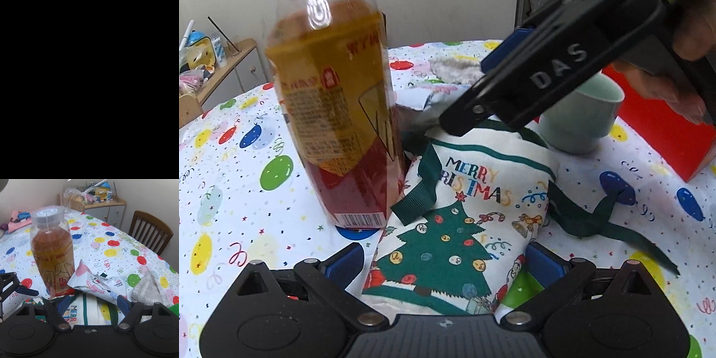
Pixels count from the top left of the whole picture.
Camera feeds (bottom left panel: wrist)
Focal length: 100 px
Given the soft snack packet at column 96, row 283 and the grey fuzzy cloth at column 147, row 289, the farther one from the lens is the grey fuzzy cloth.
A string stretched from the soft snack packet at column 96, row 283 to the green sponge at column 176, row 311 would measure 0.219 m.
The range from the camera to the point at column 104, row 261 is 0.306 m.
From the camera's viewpoint, the farther of the wooden chair at column 150, row 232 and the green sponge at column 176, row 311 is the wooden chair.
The camera sees the point at column 56, row 260 at a depth of 0.133 m.
The range from the camera to the point at column 54, row 318 is 0.068 m.
